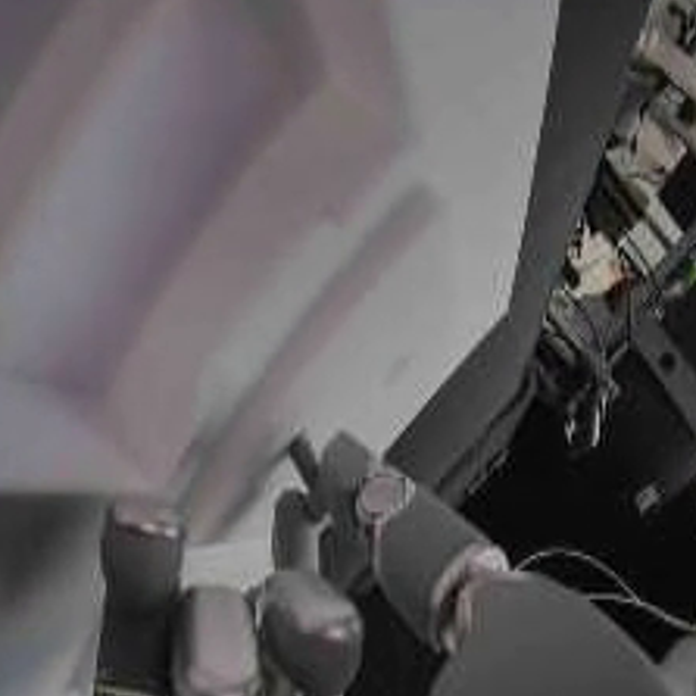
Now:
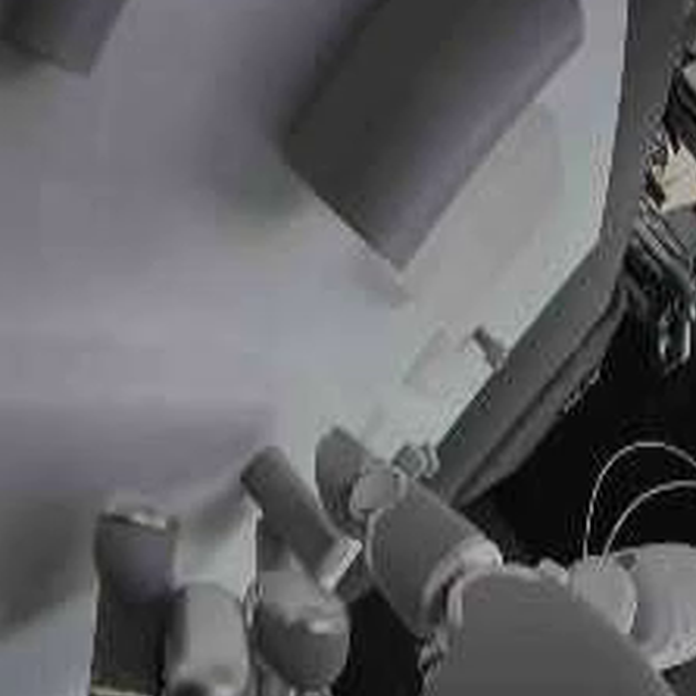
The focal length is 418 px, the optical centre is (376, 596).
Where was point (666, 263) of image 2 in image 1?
[578, 348]
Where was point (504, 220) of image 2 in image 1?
[305, 227]
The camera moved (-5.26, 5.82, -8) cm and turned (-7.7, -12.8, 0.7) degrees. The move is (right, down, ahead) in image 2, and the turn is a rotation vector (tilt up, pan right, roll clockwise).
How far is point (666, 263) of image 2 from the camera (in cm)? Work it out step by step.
In image 1: (578, 348)
Lens distortion: too large to triangulate
Estimated depth ≈ 71.5 cm
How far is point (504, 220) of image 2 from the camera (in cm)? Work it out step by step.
In image 1: (305, 227)
Lens distortion: too large to triangulate
Estimated depth ≈ 14.2 cm
